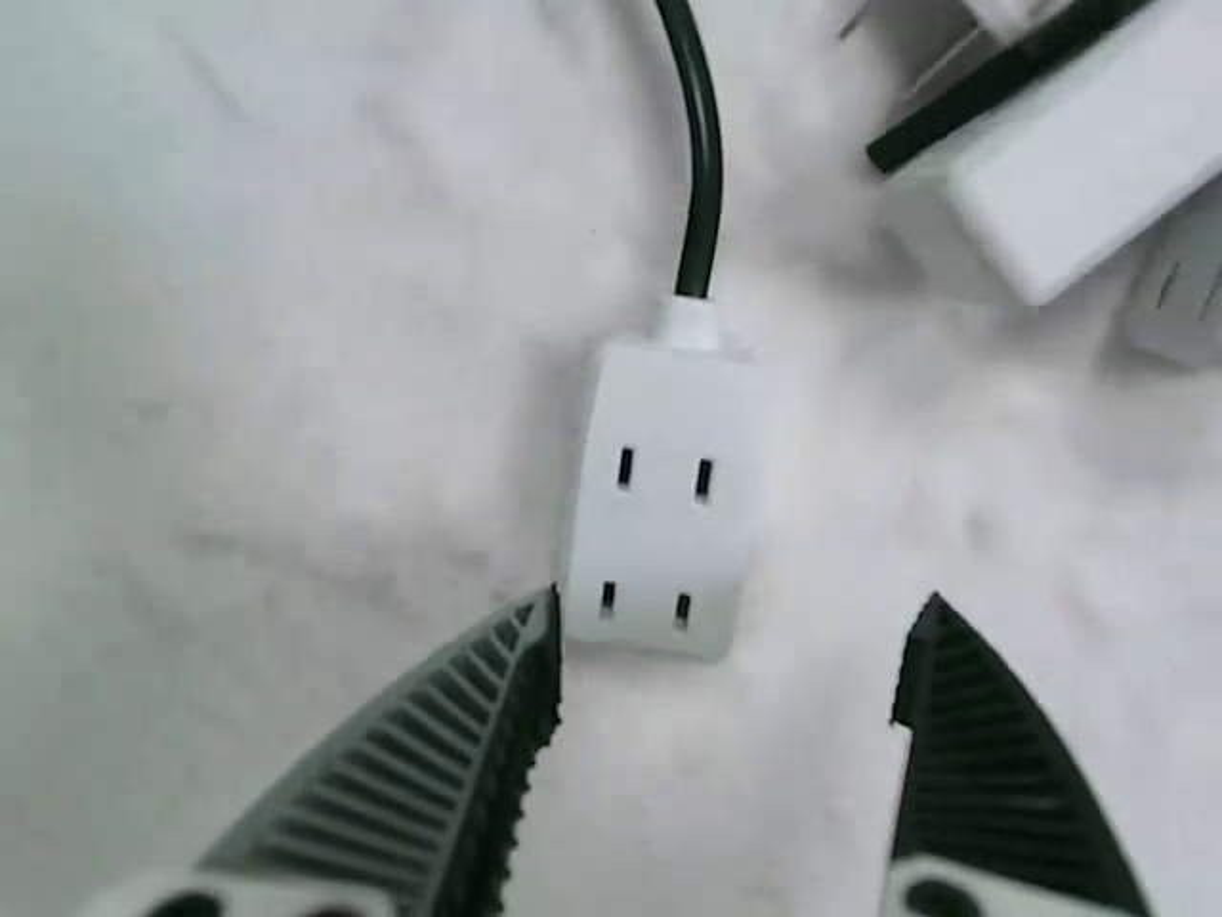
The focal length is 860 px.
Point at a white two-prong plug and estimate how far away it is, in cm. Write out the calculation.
Position in the image: (669, 482)
Endpoints: (644, 648), (693, 300)
Apparent span = √((693 − 644)² + (648 − 300)²) = 351 px
Actual span ≈ 5.9 cm
Depth = focal length × actual span ÷ apparent span = 860 × 5.9 ÷ 351 = 14.5 cm
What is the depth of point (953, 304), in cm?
13.9
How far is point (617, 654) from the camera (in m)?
0.16
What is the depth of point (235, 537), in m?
0.17
